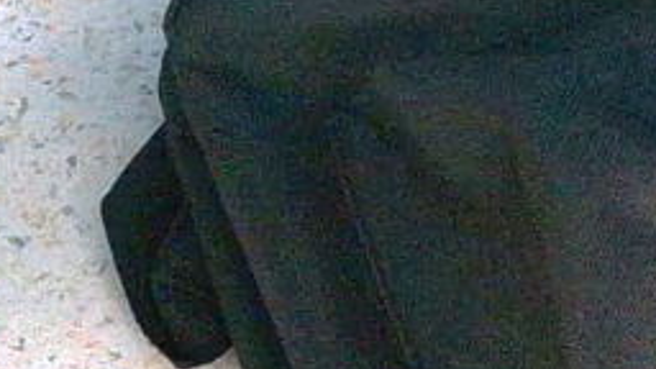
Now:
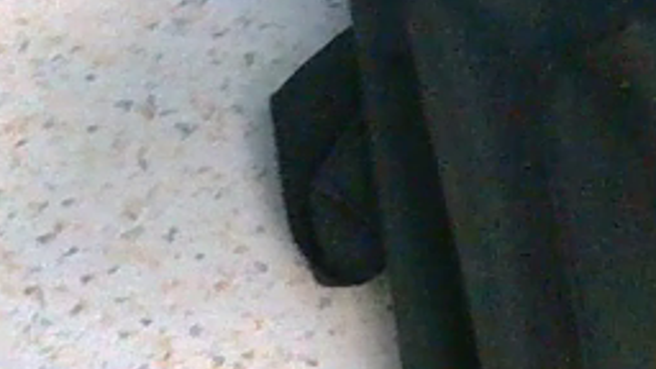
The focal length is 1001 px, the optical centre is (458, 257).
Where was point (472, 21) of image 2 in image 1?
[246, 91]
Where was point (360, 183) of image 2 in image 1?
[191, 262]
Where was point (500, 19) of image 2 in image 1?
[275, 82]
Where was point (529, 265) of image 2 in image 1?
[341, 313]
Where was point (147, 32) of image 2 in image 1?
out of view
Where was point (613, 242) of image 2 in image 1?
[417, 275]
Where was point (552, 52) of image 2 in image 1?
[332, 103]
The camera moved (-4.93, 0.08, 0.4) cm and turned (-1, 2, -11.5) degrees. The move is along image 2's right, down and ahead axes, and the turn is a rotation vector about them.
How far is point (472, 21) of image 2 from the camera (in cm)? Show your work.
In image 1: (246, 91)
Lens distortion: small
Without the rotation = (246, 91) rotated by (1, -2, 11.5) degrees = (248, 29)
Parallax in x = 248 − 472 = -224 px
Pixels from centre = 248 − 458 = -210 px
Depth = (focal length × move right − pixels from centre × move ahead) / parallax = (1001 × (-4.93) − (-210) × 0.4) / (-224) = (-4934.93 − (-84)) / (-224) = -4850.93 / (-224) = 21.7 cm
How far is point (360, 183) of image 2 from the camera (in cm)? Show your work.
In image 1: (191, 262)
Lens distortion: small
Without the rotation = (191, 262) rotated by (1, -2, 11.5) degrees = (159, 187)
Parallax in x = 159 − 360 = -201 px
Pixels from centre = 159 − 458 = -299 px
Depth = (focal length × move right − pixels from centre × move ahead) / parallax = (1001 × (-4.93) − (-299) × 0.4) / (-201) = (-4934.93 − (-119.6)) / (-201) = -4815.33 / (-201) = 24.0 cm
